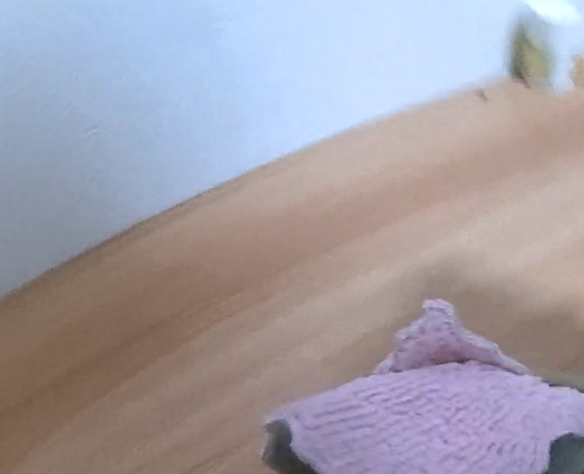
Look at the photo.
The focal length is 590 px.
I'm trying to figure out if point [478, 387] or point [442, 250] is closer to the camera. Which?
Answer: The closer one is point [478, 387].
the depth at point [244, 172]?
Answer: It's roughly 0.426 m from the lens.
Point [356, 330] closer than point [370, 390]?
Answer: No.
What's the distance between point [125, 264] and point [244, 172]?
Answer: About 0.110 m apart.
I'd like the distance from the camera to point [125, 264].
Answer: 0.366 m.
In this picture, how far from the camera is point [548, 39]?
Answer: Somewhere near 0.412 m.
